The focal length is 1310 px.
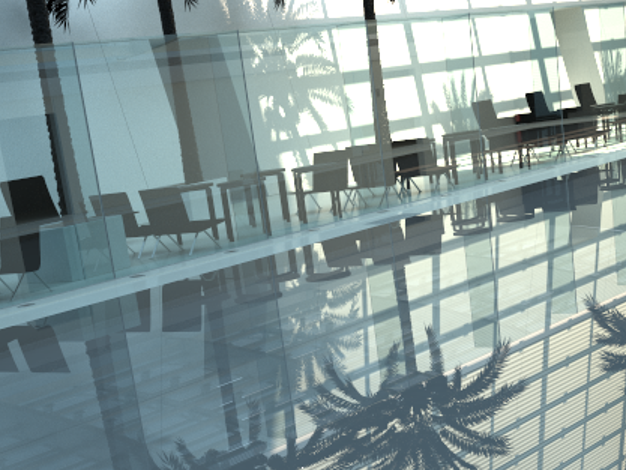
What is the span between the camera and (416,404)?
284 inches

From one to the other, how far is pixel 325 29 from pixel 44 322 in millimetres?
7512

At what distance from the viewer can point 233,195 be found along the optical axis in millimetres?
17213

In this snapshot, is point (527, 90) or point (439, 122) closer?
point (439, 122)

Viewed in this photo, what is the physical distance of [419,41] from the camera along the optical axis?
2076cm

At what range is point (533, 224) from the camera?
50.6 ft

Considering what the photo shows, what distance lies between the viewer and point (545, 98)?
2383 cm

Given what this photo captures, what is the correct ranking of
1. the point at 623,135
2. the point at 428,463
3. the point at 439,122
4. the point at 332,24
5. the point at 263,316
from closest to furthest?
the point at 428,463 → the point at 263,316 → the point at 332,24 → the point at 439,122 → the point at 623,135

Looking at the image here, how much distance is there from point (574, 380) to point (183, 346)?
391cm

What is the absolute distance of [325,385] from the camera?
8065 millimetres

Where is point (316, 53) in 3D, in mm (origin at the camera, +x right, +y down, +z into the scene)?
(36, -2398, 18722)

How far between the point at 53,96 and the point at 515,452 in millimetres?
10060

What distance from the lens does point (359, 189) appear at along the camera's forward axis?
19385 mm

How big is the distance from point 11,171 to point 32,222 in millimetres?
582

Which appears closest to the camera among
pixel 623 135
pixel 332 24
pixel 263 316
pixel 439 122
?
pixel 263 316

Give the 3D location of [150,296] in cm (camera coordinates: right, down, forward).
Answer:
(-169, 64, 1377)

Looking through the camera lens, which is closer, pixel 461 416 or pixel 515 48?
pixel 461 416

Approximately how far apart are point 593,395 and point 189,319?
5.51 m

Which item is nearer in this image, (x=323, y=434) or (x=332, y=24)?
(x=323, y=434)

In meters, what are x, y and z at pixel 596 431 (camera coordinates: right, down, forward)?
(1.34, 0.92, 6.14)

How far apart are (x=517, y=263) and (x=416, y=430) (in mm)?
5896

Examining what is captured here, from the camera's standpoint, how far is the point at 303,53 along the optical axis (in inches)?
729

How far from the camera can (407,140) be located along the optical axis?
20.4 meters
